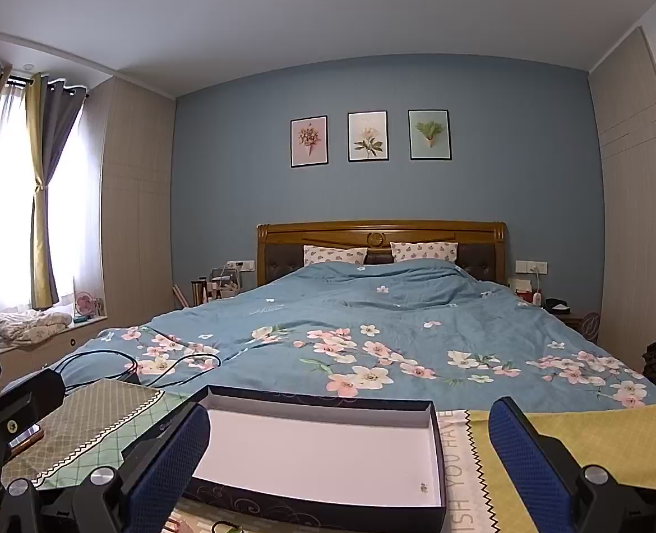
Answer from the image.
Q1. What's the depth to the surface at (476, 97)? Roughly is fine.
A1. roughly 2.2 m

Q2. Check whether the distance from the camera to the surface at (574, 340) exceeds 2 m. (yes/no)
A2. no

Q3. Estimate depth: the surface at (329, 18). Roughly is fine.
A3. roughly 1.9 m

